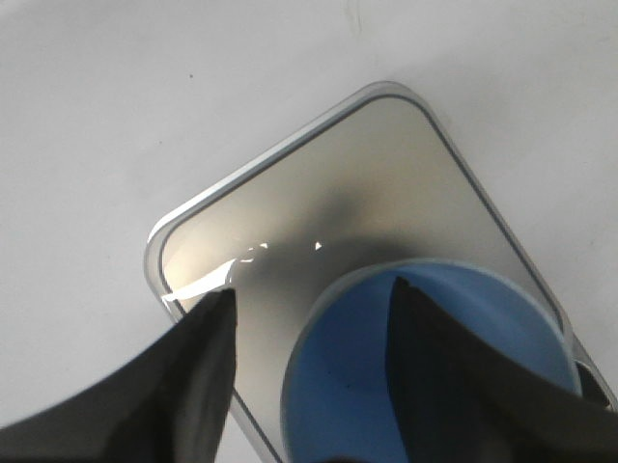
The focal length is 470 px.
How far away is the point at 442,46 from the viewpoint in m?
0.24

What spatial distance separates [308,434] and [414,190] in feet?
0.34

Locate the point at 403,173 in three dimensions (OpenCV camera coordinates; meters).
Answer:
(0.040, -0.016, 0.201)

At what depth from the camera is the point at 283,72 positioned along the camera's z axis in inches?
9.25

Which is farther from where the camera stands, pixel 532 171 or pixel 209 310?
pixel 532 171

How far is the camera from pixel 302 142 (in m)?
0.20

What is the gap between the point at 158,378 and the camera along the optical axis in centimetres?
7.7

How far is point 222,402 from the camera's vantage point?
108 mm

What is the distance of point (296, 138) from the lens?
221 millimetres

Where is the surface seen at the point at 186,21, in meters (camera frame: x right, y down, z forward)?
(-0.060, -0.092, 0.233)

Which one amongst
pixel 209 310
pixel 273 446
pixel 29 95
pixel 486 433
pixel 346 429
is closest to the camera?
pixel 486 433

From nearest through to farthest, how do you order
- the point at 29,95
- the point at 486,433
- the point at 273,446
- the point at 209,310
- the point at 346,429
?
the point at 486,433 → the point at 209,310 → the point at 346,429 → the point at 273,446 → the point at 29,95

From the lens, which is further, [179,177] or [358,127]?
[179,177]

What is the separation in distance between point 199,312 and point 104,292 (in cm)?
14.3

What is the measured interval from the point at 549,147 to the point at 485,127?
3.4 centimetres

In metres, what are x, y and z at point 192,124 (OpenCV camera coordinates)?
(-0.057, -0.042, 0.232)

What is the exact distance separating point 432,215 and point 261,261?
7.5 cm

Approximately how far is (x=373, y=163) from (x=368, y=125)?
0.053 ft

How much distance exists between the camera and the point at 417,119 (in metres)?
0.20

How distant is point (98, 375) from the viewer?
0.744ft

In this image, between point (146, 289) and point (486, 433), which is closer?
point (486, 433)

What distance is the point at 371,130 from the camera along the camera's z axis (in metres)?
0.20

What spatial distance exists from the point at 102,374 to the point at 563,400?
213 millimetres
